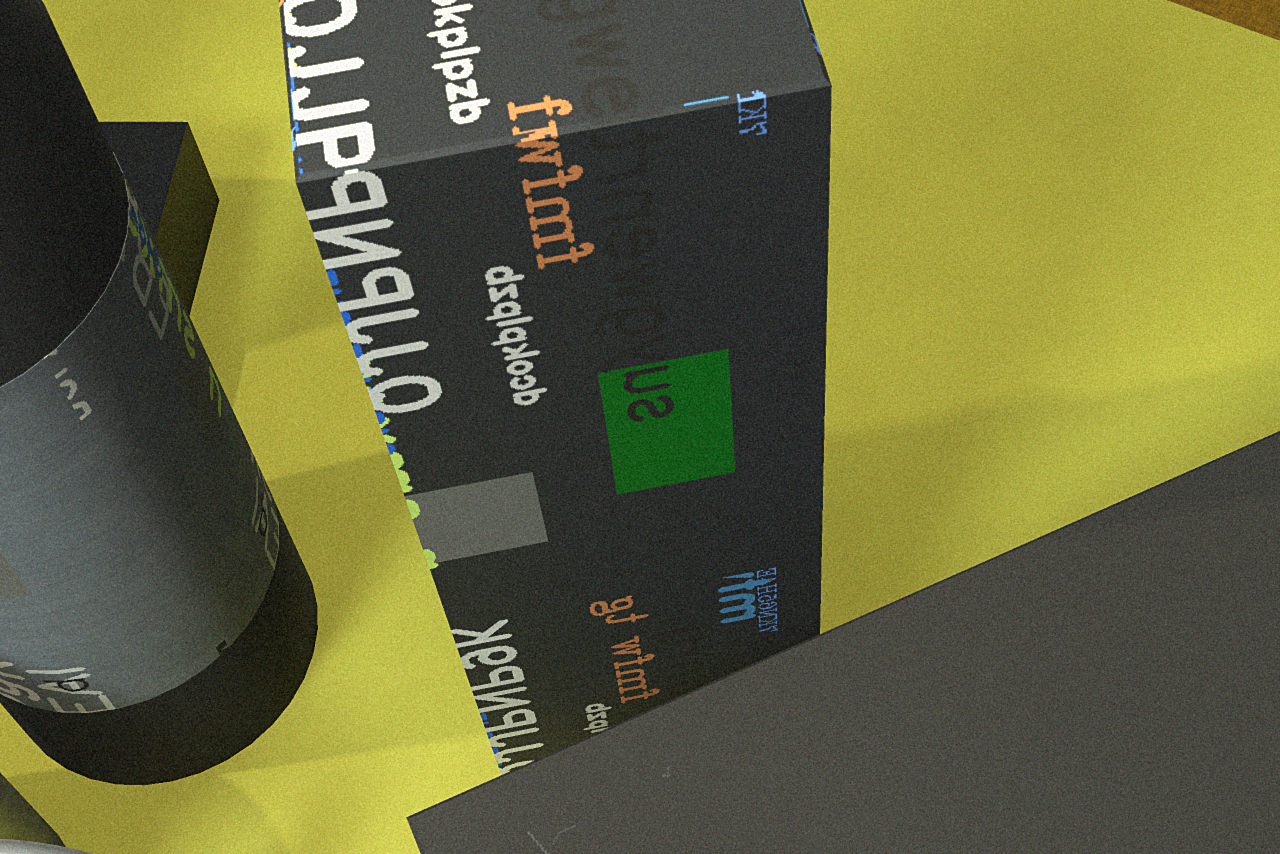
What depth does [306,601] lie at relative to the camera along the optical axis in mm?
429

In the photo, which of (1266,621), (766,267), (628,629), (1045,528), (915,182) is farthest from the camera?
(915,182)

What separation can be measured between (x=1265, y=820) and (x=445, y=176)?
0.608 ft

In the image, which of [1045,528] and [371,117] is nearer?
[371,117]

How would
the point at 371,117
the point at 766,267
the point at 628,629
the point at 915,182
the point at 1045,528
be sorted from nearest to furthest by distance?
the point at 371,117, the point at 766,267, the point at 628,629, the point at 1045,528, the point at 915,182

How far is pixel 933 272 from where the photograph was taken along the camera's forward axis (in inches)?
19.11

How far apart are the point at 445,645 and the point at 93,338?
0.492ft

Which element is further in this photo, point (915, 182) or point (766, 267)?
point (915, 182)

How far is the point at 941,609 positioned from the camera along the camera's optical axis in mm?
345

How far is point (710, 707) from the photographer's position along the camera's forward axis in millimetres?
338

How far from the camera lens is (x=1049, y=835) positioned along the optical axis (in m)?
0.319

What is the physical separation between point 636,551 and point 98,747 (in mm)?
143

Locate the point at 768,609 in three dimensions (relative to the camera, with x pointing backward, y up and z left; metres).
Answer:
(-0.369, -0.037, -0.026)

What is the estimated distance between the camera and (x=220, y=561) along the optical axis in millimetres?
375

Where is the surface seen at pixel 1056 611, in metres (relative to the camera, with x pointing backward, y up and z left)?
(-0.343, -0.035, -0.079)

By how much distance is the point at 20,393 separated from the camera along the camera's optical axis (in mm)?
301

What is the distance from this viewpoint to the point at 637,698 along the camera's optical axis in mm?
392

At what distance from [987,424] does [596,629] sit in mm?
141

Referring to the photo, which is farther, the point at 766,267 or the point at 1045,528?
the point at 1045,528

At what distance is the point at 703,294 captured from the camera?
0.280 metres

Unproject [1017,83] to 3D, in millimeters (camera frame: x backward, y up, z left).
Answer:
(-521, 99, -109)

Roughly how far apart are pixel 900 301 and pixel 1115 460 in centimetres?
7.2

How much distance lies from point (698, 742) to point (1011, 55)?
10.76 inches
